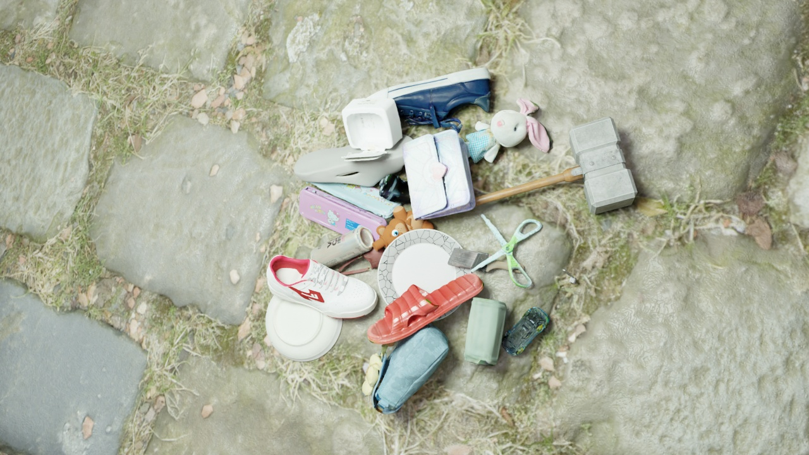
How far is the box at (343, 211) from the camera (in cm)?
127.0
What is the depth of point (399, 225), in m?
1.159
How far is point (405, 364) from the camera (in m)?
1.068
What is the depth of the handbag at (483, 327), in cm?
110.6
